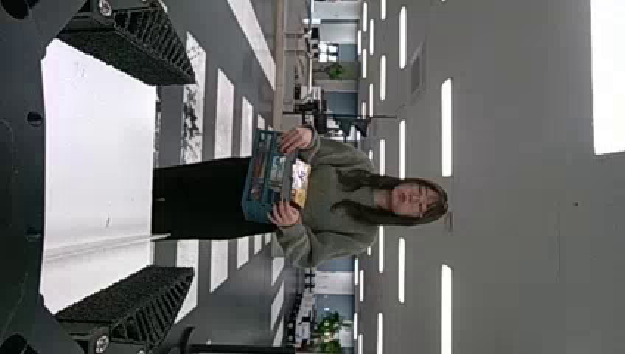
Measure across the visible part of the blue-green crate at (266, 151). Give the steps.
Actual size ≈ 32.6 cm
Edges: (262, 221), (277, 132)
Size in the image = √((277 − 262)² + (221 − 132)²) = 90 px
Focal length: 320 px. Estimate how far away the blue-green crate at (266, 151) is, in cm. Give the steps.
Depth = focal length × actual size / size in the image = 320 × 32.6 / 90 = 115.9 cm
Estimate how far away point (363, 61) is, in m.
8.793
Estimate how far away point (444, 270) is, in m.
4.158
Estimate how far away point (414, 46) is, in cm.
590.1
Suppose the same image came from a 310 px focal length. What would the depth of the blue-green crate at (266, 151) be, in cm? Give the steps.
Depth = focal length × actual size / size in the image = 310 × 32.6 / 90 = 112.3 cm
